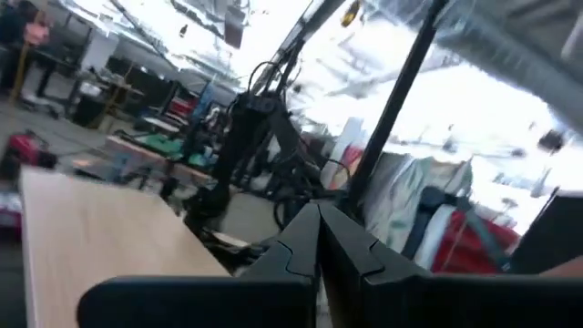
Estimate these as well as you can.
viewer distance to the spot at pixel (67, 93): 352 cm
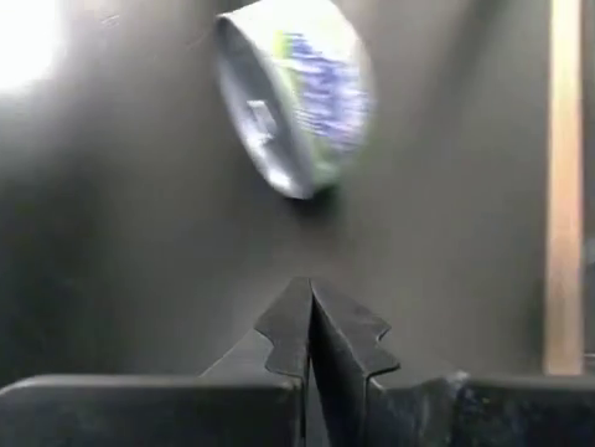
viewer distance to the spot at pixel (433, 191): 22 cm
